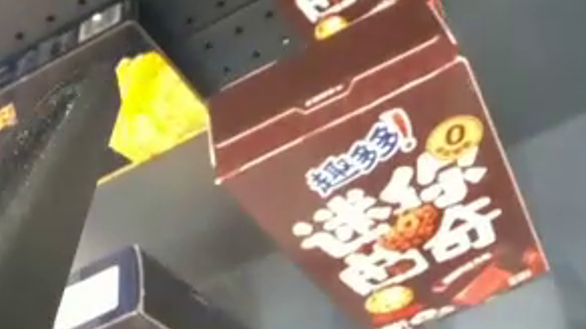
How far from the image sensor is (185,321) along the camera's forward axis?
294 millimetres

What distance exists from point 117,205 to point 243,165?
0.283 meters

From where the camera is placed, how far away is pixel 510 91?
0.382 metres

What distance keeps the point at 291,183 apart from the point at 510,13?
0.262 m

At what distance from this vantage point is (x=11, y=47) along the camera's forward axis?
446mm

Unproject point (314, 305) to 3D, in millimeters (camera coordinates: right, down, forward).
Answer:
(12, 75, 359)

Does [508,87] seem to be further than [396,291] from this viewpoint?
Yes

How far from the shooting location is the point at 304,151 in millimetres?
214

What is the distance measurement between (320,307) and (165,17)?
0.741 feet

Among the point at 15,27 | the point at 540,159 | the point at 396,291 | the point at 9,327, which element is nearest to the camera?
the point at 9,327

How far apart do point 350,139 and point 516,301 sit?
0.491 feet

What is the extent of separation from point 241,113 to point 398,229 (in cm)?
7.5

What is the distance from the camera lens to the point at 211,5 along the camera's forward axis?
0.451 m

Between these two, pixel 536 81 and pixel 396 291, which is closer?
pixel 396 291

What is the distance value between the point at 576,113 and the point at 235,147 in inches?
8.70

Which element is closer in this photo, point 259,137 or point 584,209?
point 259,137

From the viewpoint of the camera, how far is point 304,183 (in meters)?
0.224

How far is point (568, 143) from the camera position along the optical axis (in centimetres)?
34.6

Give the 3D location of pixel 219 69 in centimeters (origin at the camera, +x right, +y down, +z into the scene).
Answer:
(-5.3, -7.2, 48.5)

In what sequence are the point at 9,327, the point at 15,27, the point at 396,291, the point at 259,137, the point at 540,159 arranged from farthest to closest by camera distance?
1. the point at 15,27
2. the point at 540,159
3. the point at 396,291
4. the point at 259,137
5. the point at 9,327

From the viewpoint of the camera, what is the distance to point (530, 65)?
386 mm

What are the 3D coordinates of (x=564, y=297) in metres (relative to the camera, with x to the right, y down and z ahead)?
(0.126, 0.061, 0.302)

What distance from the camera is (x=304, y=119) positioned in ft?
0.704
